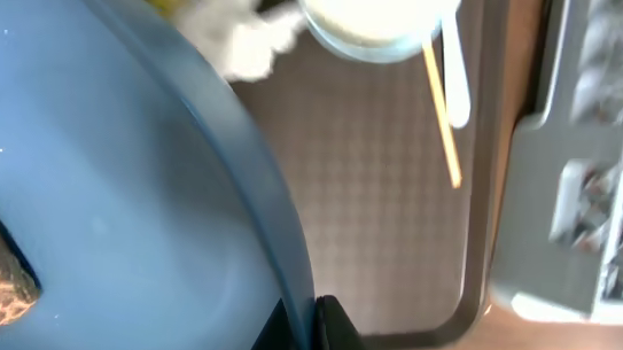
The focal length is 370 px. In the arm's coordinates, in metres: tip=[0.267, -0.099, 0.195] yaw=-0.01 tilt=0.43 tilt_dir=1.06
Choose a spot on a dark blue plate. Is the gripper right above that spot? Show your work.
Dark blue plate: pixel (113, 205)
Going straight down, the gripper lands at: (251, 204)
Error right in the image ≈ -0.056 m
Error up in the image ≈ 0.022 m
Image right, in the arm's axes = (cos(yaw), sin(yaw)) = (cos(-0.01), sin(-0.01)) = (1.000, -0.010)
Image up, in the arm's axes = (-sin(yaw), cos(yaw)) = (0.010, 1.000)
Move = error right × image right + error up × image up = -0.056 × (1.000, -0.010) + 0.022 × (0.010, 1.000) = (-0.056, 0.023) m
New position = tip + move = (0.267, -0.099) + (-0.056, 0.023) = (0.211, -0.076) m
Distance to move = √((-0.056)² + 0.023²) = 0.061 m
Lined up (within 0.02 m)? 0.061 ≥ 0.02, so no
